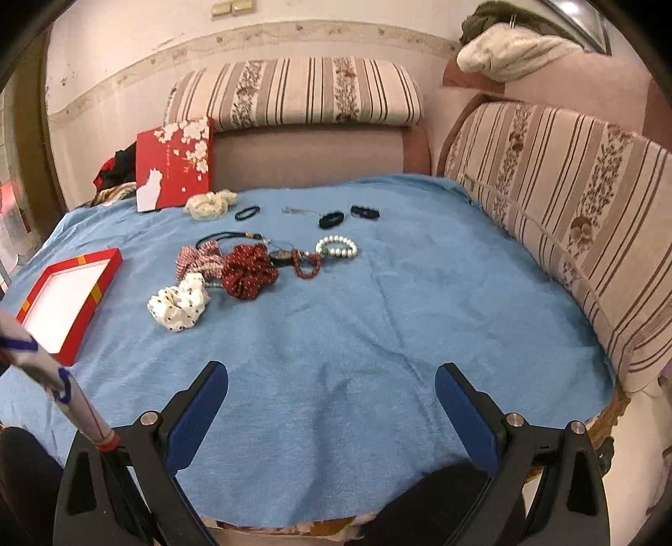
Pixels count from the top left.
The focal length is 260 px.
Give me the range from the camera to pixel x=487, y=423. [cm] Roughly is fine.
Close to 6cm.

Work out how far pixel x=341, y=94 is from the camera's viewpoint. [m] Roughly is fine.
0.54m or so.

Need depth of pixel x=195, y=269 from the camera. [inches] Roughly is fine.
About 13in.

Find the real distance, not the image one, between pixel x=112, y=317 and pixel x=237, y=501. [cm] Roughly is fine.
Looks like 31cm.

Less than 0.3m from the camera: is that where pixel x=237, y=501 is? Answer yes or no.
yes

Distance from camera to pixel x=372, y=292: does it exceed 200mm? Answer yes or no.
yes

